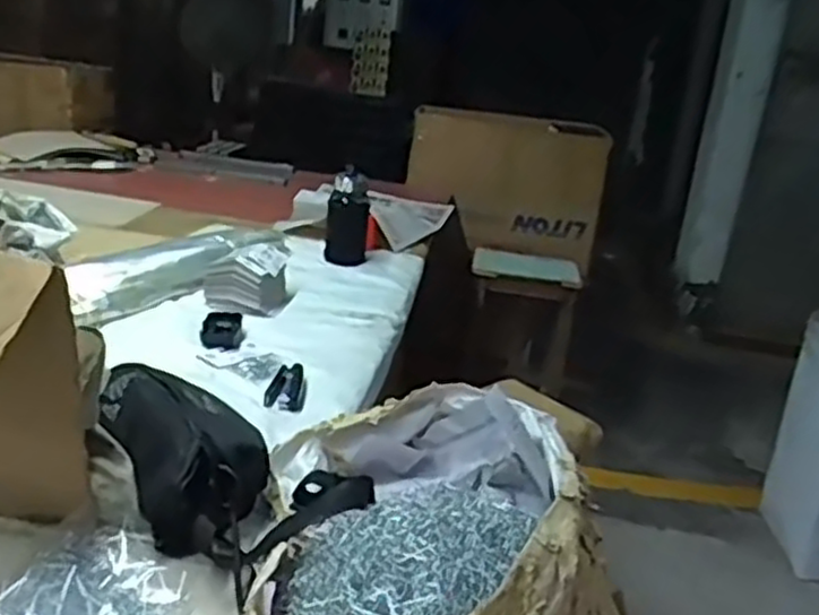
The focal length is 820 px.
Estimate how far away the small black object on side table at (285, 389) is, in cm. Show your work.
Opposite edges: (295, 363), (295, 412)
Actual size ~ 6.2 cm
Size in the image = 412 - 363 = 49 px
Distance from the camera = focal length * actual size / size in the image = 820 * 6.2 / 49 = 103.8 cm
